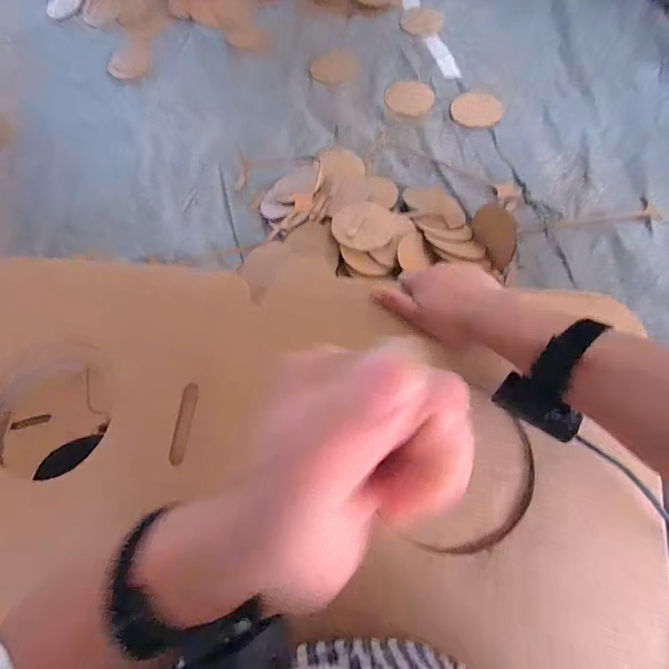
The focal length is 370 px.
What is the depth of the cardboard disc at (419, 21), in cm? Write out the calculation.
Edge pixels: (399, 22), (443, 22)
Actual span ~ 17.2 cm
Apparent span = 443 - 399 = 44 px
Depth = focal length * actual span / apparent span = 370 * 17.2 / 44 = 144.6 cm
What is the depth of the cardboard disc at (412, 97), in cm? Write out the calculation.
Edge pixels: (384, 99), (435, 99)
Actual span ~ 17.9 cm
Apparent span = 435 - 384 = 51 px
Depth = focal length * actual span / apparent span = 370 * 17.9 / 51 = 129.9 cm
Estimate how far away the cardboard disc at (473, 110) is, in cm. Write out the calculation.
Edge pixels: (449, 111), (504, 111)
Actual span ~ 18.2 cm
Apparent span = 504 - 449 = 55 px
Depth = focal length * actual span / apparent span = 370 * 18.2 / 55 = 122.4 cm
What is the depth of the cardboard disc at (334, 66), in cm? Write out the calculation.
Edge pixels: (309, 68), (359, 68)
Actual span ~ 18.9 cm
Apparent span = 359 - 309 = 50 px
Depth = focal length * actual span / apparent span = 370 * 18.9 / 50 = 139.9 cm
